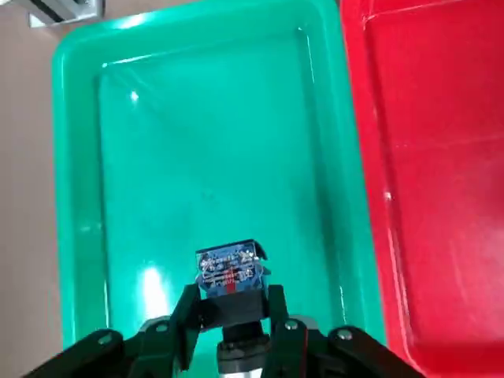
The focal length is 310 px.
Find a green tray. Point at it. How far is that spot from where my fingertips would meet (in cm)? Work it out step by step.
Where the fingertips would meet: pixel (236, 297), depth ~ 15.6 cm
Green tray: pixel (205, 131), depth ~ 28.4 cm
Ahead = object depth - fingertip depth = 28.4 - 15.6 = 12.8 cm
Right of the fingertips ~ -3.5 cm
Down from the fingertips ~ -10.9 cm
Distance = sqrt(ahead**2 + right**2 + down**2) = sqrt(12.8**2 + (-3.5)**2 + (-10.9)**2) = 17.2 cm
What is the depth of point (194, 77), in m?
0.291
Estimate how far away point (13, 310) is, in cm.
29.9
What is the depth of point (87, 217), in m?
0.283
